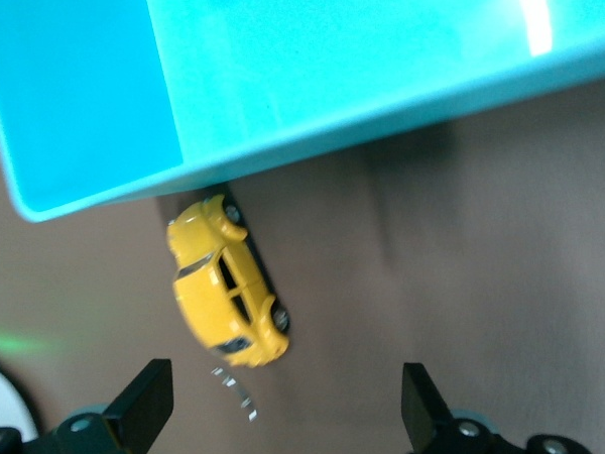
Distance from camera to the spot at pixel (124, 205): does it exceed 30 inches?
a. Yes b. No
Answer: b. No
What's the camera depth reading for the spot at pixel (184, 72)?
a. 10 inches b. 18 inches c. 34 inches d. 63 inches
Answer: a. 10 inches
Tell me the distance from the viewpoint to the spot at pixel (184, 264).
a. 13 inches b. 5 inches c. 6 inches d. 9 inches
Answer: d. 9 inches
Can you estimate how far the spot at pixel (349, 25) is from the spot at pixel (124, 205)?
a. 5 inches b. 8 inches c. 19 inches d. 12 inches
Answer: b. 8 inches
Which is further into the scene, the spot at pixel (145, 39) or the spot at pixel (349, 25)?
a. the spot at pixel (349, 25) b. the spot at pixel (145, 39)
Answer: b. the spot at pixel (145, 39)
